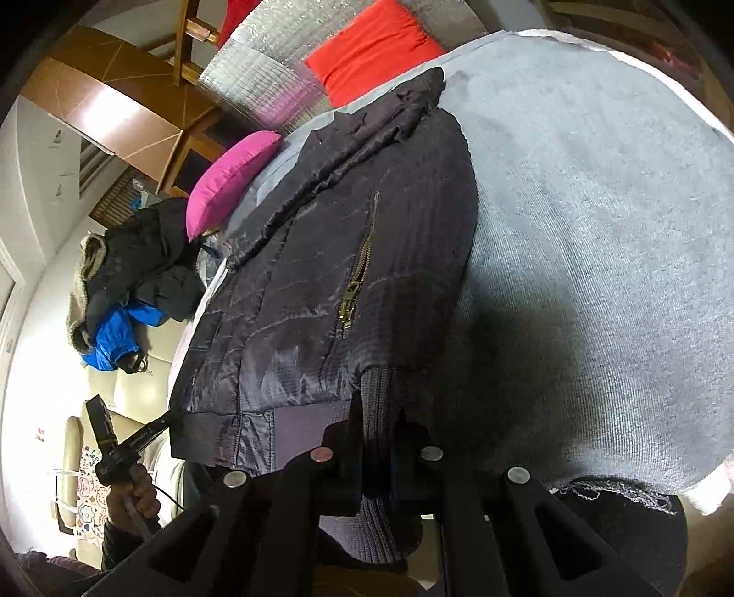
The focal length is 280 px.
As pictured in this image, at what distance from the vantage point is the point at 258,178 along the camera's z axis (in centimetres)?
64.9

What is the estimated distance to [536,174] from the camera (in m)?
0.155

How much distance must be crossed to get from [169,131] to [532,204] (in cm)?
118.6

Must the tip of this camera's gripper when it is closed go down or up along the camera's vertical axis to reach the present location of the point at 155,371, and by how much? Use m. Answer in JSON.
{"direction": "down", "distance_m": 0.114}

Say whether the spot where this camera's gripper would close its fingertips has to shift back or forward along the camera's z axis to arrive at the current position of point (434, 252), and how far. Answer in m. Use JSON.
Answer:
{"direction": "forward", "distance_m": 0.031}

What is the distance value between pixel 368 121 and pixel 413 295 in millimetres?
304

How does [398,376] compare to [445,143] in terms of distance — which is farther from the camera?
[445,143]

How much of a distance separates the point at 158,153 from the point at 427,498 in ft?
4.309

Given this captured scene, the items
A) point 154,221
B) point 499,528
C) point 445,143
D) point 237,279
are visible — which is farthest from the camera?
point 154,221

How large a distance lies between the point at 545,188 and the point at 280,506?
21.6 cm

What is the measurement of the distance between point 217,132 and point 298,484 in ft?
3.954

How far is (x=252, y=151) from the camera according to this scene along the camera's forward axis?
0.573 meters

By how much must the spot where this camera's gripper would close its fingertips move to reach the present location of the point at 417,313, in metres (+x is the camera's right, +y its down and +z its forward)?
(0.021, -0.041, 0.004)

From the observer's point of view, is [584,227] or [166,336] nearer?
[584,227]

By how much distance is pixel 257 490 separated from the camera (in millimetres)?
71

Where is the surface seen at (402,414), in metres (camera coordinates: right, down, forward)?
(0.012, 0.035, 0.106)

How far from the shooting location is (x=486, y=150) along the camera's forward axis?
19.4 centimetres

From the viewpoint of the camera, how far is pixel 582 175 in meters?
0.130

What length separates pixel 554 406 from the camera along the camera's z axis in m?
0.110

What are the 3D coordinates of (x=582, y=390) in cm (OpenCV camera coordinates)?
(9.8, 3.1, 10.3)

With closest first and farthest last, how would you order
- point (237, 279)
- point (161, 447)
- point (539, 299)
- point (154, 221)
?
1. point (539, 299)
2. point (237, 279)
3. point (161, 447)
4. point (154, 221)

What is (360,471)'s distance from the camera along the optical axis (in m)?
0.079

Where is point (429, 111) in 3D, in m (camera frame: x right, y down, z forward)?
(0.068, -0.251, 0.263)

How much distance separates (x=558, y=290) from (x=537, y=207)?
0.201ft

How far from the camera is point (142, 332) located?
0.677 metres

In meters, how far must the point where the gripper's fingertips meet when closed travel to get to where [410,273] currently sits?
0.069

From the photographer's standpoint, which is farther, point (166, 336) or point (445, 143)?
point (166, 336)
